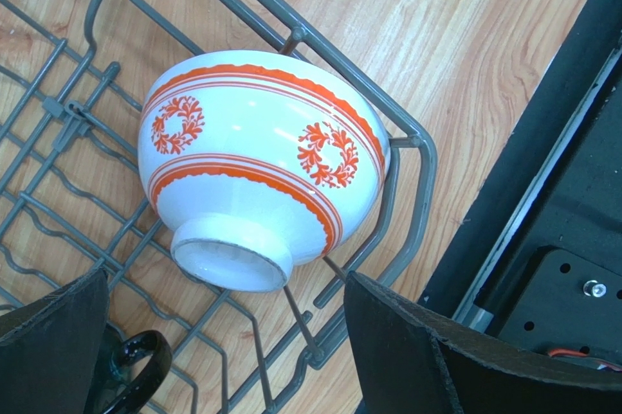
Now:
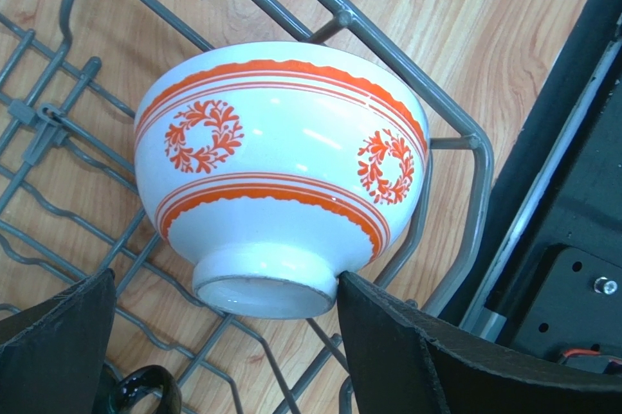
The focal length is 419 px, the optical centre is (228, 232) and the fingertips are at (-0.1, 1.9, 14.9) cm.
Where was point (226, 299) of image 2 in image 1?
[198, 265]
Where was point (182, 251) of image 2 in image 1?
[166, 221]
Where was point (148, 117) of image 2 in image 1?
[145, 111]
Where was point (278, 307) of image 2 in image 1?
[242, 276]
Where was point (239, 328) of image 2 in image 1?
[233, 306]
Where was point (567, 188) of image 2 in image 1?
[559, 191]
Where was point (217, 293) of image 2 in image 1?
[189, 258]
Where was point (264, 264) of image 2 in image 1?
[221, 231]
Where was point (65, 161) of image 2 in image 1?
[88, 150]
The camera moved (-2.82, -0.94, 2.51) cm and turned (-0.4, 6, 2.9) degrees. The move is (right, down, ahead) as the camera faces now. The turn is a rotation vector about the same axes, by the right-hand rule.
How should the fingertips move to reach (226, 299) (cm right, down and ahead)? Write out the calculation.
Match in image 1: (198, 265)
Lens distortion: small
Corrected for the turn = (198, 265) rotated by (0.4, -6, -2.9) degrees = (155, 265)
Parallax in x = 155 - 226 = -71 px
Pixels from centre = 155 - 228 = -73 px
Depth = (focal length * move right - pixels from centre * move ahead) / parallax = (419 * (-2.82) - (-73) * 2.51) / (-71) = (-1181.58 - (-183.23)) / (-71) = -998.35 / (-71) = 14.1 cm
Right of the camera = (x - centre x) * depth / focal length = (226 - 228) * 14.1 / 419 = -0.1 cm
Down from the camera = (y - centre y) * depth / focal length = (299 - 232) * 14.1 / 419 = 2.3 cm
Offset = (right, down, depth) - fingertips = (-0.1, 2.3, 14.1) - (-0.1, 1.9, 14.9) = (0.0, 0.4, -0.8) cm
Between the fingers? yes
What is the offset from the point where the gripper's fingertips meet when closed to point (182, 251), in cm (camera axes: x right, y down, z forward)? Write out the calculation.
Match in image 1: (166, 221)
Lens distortion: small
Corrected for the turn = (166, 221) rotated by (0.4, -6, -2.9) degrees = (120, 222)
Parallax in x = 120 - 182 = -62 px
Pixels from centre = 120 - 228 = -108 px
Depth = (focal length * move right - pixels from centre * move ahead) / parallax = (419 * (-2.82) - (-108) * 2.51) / (-62) = (-1181.58 - (-271.08)) / (-62) = -910.5 / (-62) = 14.7 cm
Right of the camera = (x - centre x) * depth / focal length = (182 - 228) * 14.7 / 419 = -1.6 cm
Down from the camera = (y - centre y) * depth / focal length = (251 - 232) * 14.7 / 419 = 0.7 cm
Offset = (right, down, depth) - fingertips = (-1.6, 0.7, 14.7) - (-0.1, 1.9, 14.9) = (-1.5, -1.2, -0.2) cm
Between the fingers? maybe
